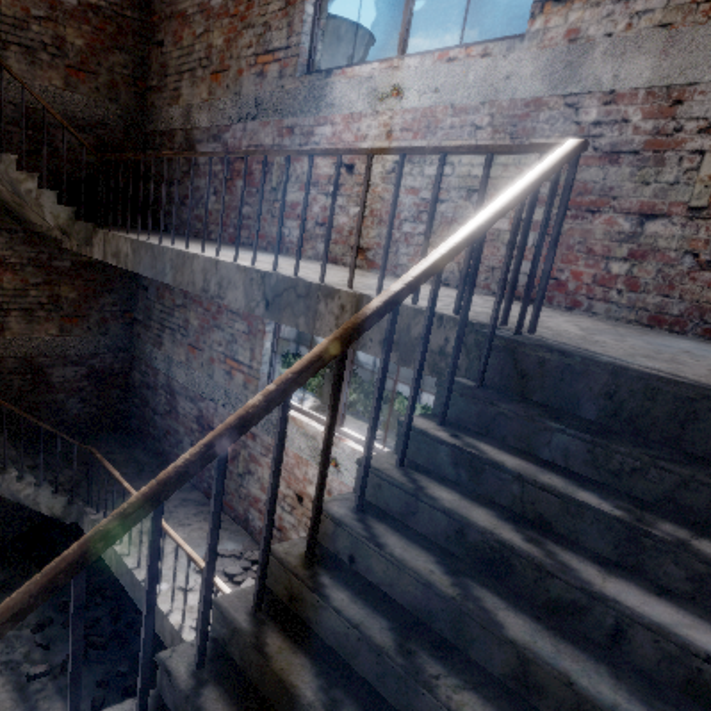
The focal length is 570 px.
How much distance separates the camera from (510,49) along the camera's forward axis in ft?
14.5

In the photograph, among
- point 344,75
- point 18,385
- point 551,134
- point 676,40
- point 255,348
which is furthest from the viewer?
point 18,385

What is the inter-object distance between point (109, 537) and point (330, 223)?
261 centimetres

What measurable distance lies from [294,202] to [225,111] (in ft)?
6.17

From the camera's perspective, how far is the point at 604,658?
5.03ft

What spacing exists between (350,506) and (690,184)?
2926 millimetres

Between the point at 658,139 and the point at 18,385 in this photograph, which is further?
the point at 18,385

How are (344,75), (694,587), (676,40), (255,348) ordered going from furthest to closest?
(255,348), (344,75), (676,40), (694,587)

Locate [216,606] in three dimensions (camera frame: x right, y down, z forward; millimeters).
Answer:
(-475, 853, 1836)

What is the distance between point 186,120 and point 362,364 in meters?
20.9

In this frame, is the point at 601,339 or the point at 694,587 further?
the point at 601,339

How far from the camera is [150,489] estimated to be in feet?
4.76

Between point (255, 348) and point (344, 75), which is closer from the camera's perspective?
point (344, 75)

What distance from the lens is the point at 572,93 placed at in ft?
13.5

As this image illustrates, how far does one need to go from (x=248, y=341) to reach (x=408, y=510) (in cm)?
511

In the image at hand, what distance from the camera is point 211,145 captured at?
7318mm

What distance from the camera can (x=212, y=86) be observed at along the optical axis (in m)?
7.24

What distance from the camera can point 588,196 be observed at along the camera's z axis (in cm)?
405

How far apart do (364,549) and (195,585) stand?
460 cm

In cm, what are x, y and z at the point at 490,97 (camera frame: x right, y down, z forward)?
(97, -191, 454)

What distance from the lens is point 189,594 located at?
18.5ft

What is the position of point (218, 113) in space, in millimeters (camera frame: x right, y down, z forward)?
(-1758, -3011, 7174)

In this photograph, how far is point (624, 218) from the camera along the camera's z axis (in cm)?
390
